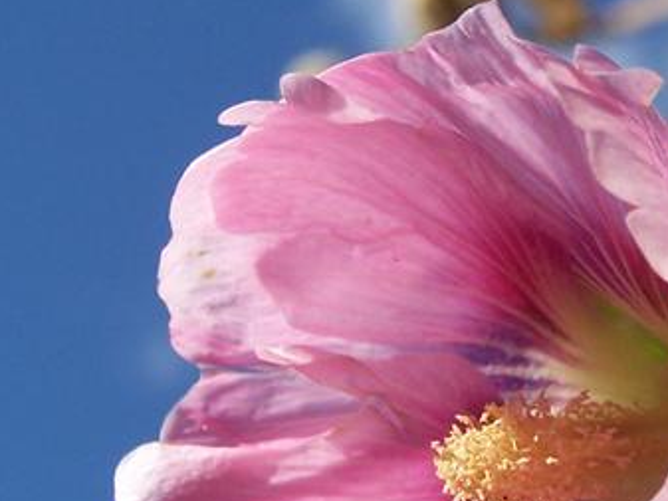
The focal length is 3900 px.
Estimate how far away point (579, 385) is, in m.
0.398
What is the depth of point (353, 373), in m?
0.383
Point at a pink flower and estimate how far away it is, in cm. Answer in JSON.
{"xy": [458, 450], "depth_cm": 37.9}
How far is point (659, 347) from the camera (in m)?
0.391
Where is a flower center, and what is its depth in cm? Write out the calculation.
Location: (534, 458)
Edges: (437, 472), (631, 442)
Size in the image = √((631 - 437)² + (472 - 442)²) = 196 px
True size ≈ 1.9 cm
Distance = focal length × true size / size in the image = 3900 × 1.9 / 196 = 37.8 cm
